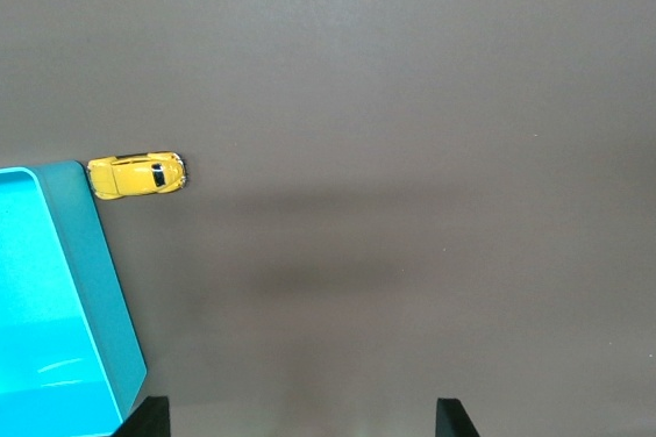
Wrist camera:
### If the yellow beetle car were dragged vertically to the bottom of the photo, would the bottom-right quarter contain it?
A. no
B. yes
A

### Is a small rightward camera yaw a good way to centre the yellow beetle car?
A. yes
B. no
B

